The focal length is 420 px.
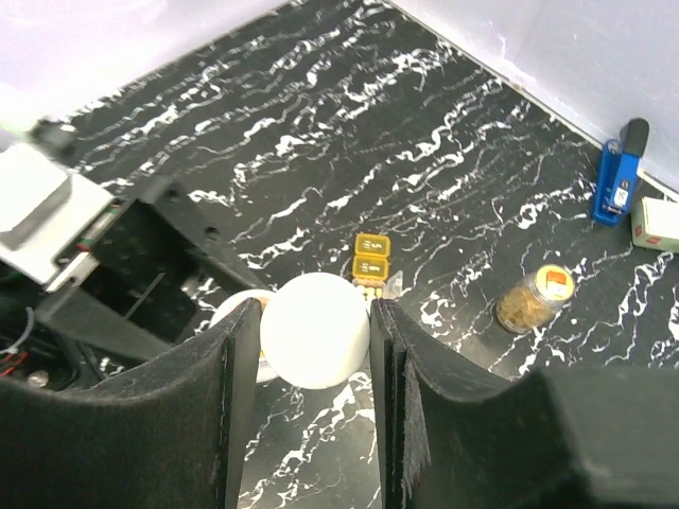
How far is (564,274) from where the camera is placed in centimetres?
41.2

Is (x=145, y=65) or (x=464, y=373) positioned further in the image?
(x=145, y=65)

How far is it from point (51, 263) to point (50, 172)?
58 mm

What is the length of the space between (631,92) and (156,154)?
66.8 cm

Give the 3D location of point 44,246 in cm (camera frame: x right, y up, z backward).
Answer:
(-15.3, 0.6, -21.4)

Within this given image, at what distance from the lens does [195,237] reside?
0.252 m

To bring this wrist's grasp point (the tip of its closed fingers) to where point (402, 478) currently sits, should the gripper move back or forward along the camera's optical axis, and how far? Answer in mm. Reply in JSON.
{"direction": "back", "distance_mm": 54}

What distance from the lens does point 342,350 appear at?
0.144 meters

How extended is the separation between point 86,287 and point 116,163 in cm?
41.3

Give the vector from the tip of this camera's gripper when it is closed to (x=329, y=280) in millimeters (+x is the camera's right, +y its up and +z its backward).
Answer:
(4, 9, 1)

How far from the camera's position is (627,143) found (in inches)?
21.59

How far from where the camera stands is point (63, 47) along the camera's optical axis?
58.0 cm

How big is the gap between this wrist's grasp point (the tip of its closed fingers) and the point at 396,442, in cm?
5.8

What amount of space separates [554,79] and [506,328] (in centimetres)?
41.5

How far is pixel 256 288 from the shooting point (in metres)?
0.265

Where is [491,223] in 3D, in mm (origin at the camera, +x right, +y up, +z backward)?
(200, 47, -549)

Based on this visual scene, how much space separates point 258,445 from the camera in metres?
0.425

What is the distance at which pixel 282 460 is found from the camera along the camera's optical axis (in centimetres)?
42.0

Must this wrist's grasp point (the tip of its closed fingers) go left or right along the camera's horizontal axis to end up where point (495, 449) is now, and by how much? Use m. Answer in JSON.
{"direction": "right", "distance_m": 0.027}

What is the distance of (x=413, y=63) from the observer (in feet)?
2.238

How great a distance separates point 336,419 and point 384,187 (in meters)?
0.305

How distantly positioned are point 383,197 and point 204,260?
0.344 metres

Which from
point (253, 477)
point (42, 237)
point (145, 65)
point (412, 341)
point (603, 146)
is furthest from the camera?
point (145, 65)

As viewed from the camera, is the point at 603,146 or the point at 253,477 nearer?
the point at 253,477

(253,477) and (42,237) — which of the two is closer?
(42,237)

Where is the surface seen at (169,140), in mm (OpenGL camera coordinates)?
(-247, 170, -599)

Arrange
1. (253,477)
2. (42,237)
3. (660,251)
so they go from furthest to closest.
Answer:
(660,251)
(253,477)
(42,237)
